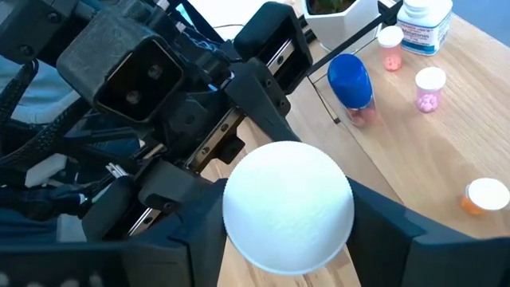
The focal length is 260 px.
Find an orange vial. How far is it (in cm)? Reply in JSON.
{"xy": [486, 198], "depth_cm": 21.2}
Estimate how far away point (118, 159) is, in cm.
68.7
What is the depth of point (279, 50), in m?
0.161
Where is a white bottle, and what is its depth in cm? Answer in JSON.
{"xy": [424, 16], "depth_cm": 28.4}
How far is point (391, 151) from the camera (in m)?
0.316
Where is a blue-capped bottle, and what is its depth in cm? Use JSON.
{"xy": [347, 75], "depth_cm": 27.8}
